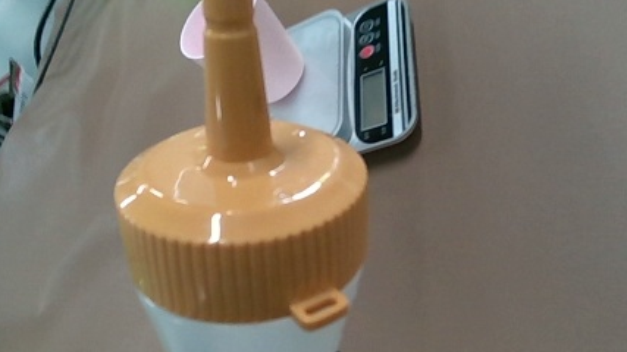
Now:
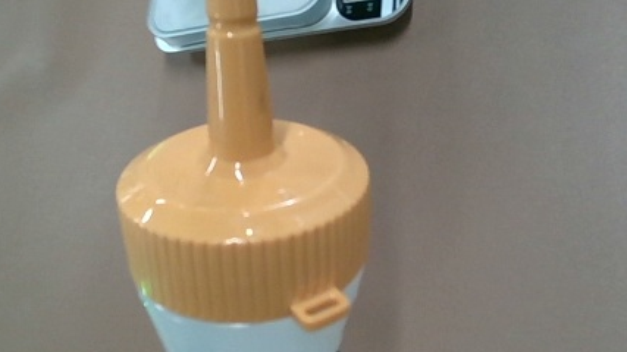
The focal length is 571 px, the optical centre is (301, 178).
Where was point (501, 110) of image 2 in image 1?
[510, 199]
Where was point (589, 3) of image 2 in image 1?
[570, 98]
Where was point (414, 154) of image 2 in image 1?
[439, 250]
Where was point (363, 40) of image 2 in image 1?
[382, 161]
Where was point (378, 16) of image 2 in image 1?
[391, 137]
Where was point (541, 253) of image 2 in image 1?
[569, 323]
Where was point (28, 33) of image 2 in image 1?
[106, 198]
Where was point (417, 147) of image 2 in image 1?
[441, 243]
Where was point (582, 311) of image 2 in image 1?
out of view
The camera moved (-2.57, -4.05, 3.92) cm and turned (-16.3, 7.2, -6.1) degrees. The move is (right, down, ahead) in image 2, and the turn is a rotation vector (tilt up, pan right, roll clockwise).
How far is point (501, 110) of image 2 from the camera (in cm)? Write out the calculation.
In image 1: (510, 199)
Lens distortion: small
Without the rotation = (510, 199) rotated by (16.3, -7.2, 6.1) degrees = (441, 54)
Disparity in x = 441 − 501 = -60 px
Pixels from centre = 441 − 301 = 140 px
Depth = (focal length × move right − pixels from centre × move ahead) ÷ disparity = (571 × (-2.57) − 140 × 3.92) ÷ (-60) = (-1467.47 − 548.8) ÷ (-60) = -2016.27 ÷ (-60) = 33.6 cm
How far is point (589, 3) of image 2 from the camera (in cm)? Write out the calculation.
In image 1: (570, 98)
Lens distortion: small
Without the rotation = (570, 98) rotated by (16.3, -7.2, 6.1) degrees = (519, -43)
Disparity in x = 519 − 589 = -70 px
Pixels from centre = 519 − 301 = 218 px
Depth = (focal length × move right − pixels from centre × move ahead) ÷ disparity = (571 × (-2.57) − 218 × 3.92) ÷ (-70) = (-1467.47 − 854.56) ÷ (-70) = -2322.03 ÷ (-70) = 33.2 cm
